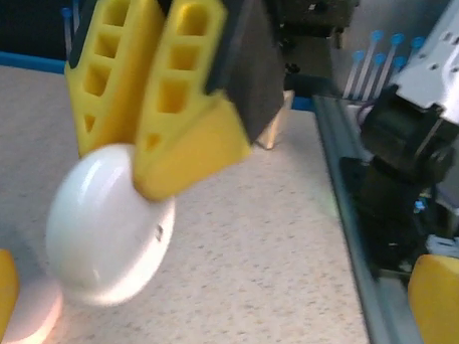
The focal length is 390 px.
To grasp the case, what opening width is needed? Reply in plain English.
The physical width of the case comes out to 3.2 centimetres.
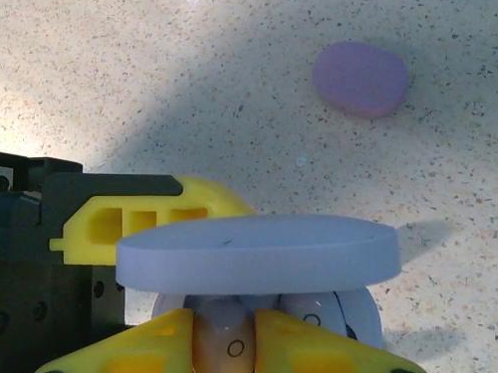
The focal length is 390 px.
To grasp the matte purple oval case, what opening width is needed? Reply in plain English.
The physical width of the matte purple oval case comes out to 6.0 centimetres.
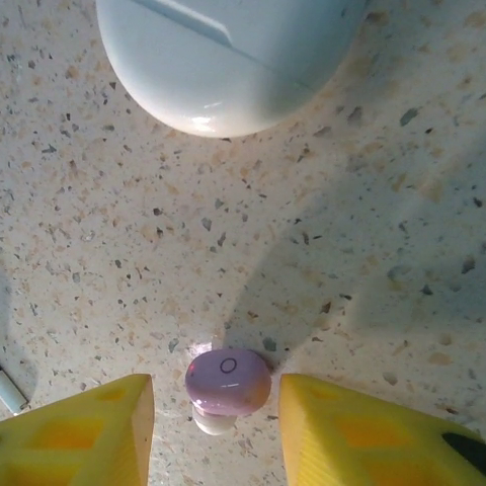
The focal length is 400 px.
To grasp the purple earbud, what opening width is needed? Reply in plain English.
The physical width of the purple earbud comes out to 1.9 centimetres.
